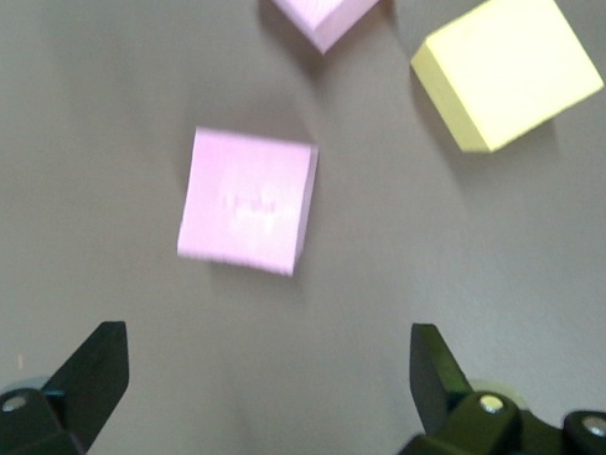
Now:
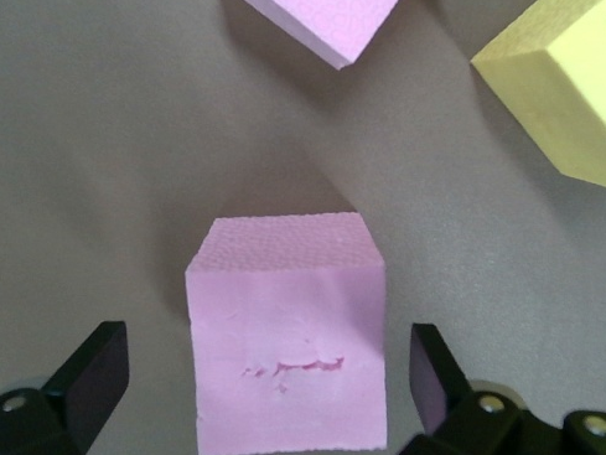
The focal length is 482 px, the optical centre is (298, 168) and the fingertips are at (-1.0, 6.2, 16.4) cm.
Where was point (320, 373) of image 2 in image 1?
[260, 213]
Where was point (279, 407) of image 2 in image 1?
[232, 228]
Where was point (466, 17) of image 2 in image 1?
[412, 34]
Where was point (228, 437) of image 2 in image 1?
[197, 240]
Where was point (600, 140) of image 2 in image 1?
[458, 106]
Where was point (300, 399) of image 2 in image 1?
[245, 226]
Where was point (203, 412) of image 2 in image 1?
[187, 220]
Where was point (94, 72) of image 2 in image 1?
[171, 26]
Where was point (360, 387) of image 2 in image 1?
[281, 227]
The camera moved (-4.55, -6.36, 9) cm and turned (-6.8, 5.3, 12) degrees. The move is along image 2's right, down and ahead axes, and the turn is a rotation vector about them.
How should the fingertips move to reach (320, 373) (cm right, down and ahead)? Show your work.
Same point in image 1: (260, 213)
Lens distortion: small
With the camera's turn undone = (260, 213) rotated by (6.8, -5.3, -12) degrees = (220, 168)
Disparity in y = 168 - 373 = -205 px
Pixels from centre = 168 - 168 = 0 px
Depth = (focal length · move down - pixels from centre · move ahead) / disparity = (482 · (-6.36) - 0 · 9) / (-205) = (-3065.52 - 0) / (-205) = -3065.52 / (-205) = 15.0 cm
Right of the camera = (x - centre x) · depth / focal length = (320 - 298) · 15.0 / 482 = 0.7 cm
Down from the camera = (y - centre y) · depth / focal length = (373 - 168) · 15.0 / 482 = 6.4 cm
Offset = (right, down, depth) - fingertips = (0.7, 6.4, 15.0) - (-1.0, 6.2, 16.4) = (1.7, 0.2, -1.4) cm
Between the fingers? yes
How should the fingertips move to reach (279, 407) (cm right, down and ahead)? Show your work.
Same point in image 1: (232, 228)
Lens distortion: small
With the camera's turn undone = (232, 228) rotated by (6.8, -5.3, -12) degrees = (195, 189)
Disparity in y = 189 - 407 = -218 px
Pixels from centre = 189 - 168 = 21 px
Depth = (focal length · move down - pixels from centre · move ahead) / disparity = (482 · (-6.36) - 21 · 9) / (-218) = (-3065.52 - 189) / (-218) = -3254.52 / (-218) = 14.9 cm
Right of the camera = (x - centre x) · depth / focal length = (279 - 298) · 14.9 / 482 = -0.6 cm
Down from the camera = (y - centre y) · depth / focal length = (407 - 168) · 14.9 / 482 = 7.4 cm
Offset = (right, down, depth) - fingertips = (-0.6, 7.4, 14.9) - (-1.0, 6.2, 16.4) = (0.4, 1.2, -1.5) cm
Between the fingers? maybe
